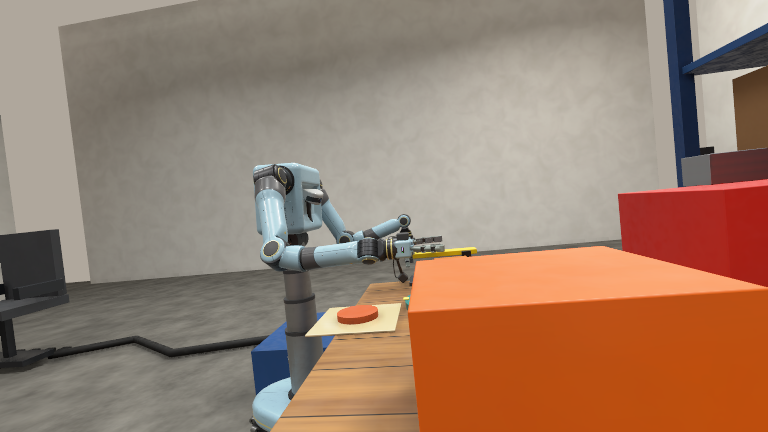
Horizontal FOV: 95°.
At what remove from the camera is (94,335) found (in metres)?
3.822

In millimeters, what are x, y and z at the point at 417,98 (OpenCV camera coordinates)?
(663, -2324, 6929)

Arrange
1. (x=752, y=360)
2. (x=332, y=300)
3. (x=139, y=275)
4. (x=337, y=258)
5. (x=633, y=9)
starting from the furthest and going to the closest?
(x=139, y=275)
(x=633, y=9)
(x=332, y=300)
(x=337, y=258)
(x=752, y=360)

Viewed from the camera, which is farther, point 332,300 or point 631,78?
point 631,78

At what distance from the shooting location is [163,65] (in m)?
7.544

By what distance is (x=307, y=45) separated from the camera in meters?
7.150

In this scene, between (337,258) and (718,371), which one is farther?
(337,258)

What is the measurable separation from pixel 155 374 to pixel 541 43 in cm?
758.9

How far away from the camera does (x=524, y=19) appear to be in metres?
6.630

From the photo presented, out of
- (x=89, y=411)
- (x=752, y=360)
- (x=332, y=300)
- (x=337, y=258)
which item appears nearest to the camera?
(x=752, y=360)

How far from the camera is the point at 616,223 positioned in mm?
6583

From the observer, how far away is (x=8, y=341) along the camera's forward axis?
305.9cm

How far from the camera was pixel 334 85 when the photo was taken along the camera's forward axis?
23.348 ft

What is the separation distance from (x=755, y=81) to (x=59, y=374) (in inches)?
194.53

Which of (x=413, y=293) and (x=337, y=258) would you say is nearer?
(x=413, y=293)

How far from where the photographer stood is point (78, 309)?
528.7 cm

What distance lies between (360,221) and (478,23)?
14.671 feet

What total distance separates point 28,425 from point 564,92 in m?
7.972

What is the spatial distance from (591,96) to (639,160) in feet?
4.853

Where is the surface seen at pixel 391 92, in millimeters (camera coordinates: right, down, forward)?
(150, -2462, 6985)

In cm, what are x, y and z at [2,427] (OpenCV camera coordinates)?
(-227.8, 126.3, 209.2)

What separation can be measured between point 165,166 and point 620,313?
895.2cm

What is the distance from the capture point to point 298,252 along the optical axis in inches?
43.48
